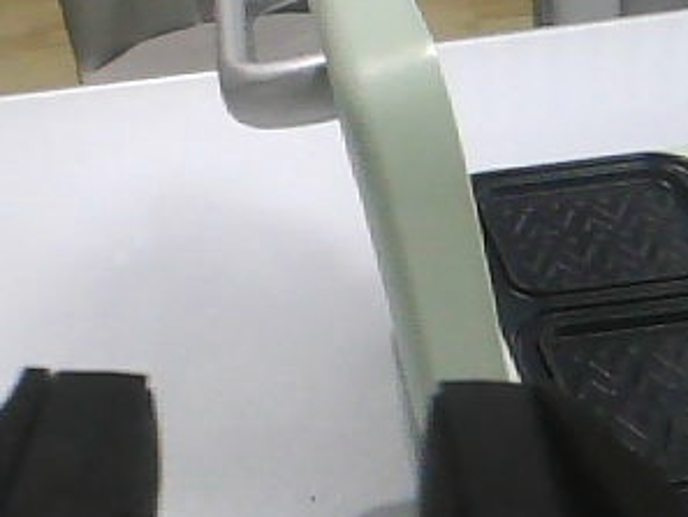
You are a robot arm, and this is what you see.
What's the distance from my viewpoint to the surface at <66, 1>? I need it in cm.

157.4 cm

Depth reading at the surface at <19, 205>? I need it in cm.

74.2 cm

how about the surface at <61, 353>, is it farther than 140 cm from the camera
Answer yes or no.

no

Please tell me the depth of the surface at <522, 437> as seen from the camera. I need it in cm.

10.5 cm

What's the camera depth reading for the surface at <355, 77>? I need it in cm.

33.4 cm

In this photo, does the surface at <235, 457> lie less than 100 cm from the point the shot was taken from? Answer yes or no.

yes

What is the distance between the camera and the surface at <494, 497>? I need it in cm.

9.7 cm

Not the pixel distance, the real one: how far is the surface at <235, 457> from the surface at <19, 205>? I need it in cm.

29.0 cm

